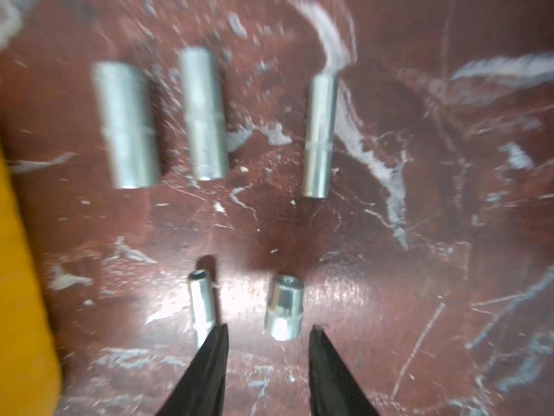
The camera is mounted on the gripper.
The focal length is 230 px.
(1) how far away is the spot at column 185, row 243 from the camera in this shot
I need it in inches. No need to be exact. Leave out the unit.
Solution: 5
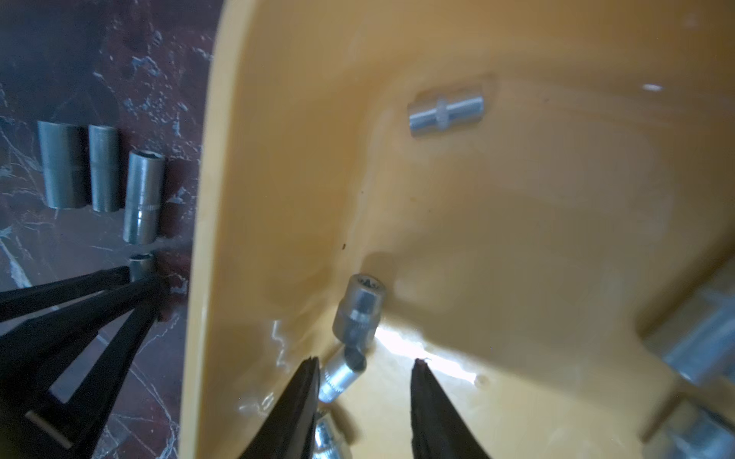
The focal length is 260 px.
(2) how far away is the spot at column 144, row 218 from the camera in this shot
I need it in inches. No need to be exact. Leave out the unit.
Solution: 6
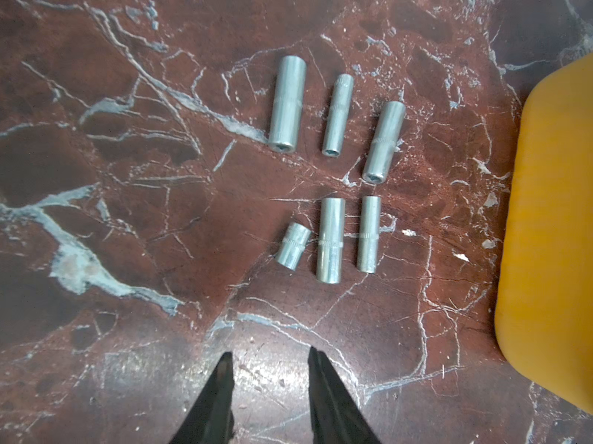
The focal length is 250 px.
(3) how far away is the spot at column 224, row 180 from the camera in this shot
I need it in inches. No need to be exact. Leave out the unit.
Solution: 6
